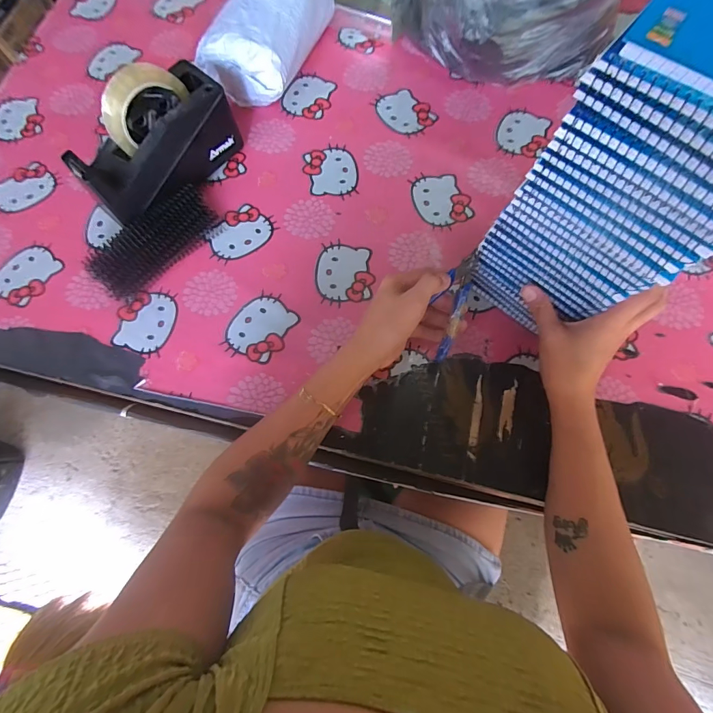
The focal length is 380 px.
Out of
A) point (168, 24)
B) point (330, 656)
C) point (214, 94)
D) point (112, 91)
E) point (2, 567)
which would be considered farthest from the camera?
point (2, 567)

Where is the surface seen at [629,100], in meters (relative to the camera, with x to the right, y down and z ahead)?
(0.155, -0.146, 0.217)

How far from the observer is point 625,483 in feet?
1.35

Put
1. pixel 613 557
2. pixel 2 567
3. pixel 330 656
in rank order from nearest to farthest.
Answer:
pixel 330 656, pixel 613 557, pixel 2 567

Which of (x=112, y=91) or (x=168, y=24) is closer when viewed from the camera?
(x=112, y=91)

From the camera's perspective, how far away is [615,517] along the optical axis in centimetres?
35.5

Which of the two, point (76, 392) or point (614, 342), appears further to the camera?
point (76, 392)

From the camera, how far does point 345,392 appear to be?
0.38 metres

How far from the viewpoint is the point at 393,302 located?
1.201 feet

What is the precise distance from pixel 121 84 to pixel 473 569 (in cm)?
74.8

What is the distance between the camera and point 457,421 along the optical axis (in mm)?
431

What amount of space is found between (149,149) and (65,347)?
0.861 ft

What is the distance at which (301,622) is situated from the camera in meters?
0.22

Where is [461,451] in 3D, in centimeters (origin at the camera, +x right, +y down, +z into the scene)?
(11.5, 10.5, 41.9)

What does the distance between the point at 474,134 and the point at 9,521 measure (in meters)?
1.76

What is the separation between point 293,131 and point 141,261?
289mm

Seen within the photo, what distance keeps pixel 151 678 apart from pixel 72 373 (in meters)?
0.39

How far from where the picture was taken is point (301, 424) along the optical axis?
37.1 cm

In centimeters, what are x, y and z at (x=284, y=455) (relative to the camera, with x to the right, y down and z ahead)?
(-6.9, 9.5, 36.7)

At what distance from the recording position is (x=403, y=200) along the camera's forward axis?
1.692ft

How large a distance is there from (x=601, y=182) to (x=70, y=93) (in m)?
0.77

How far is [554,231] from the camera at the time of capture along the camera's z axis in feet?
1.08

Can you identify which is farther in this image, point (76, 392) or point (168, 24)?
point (168, 24)
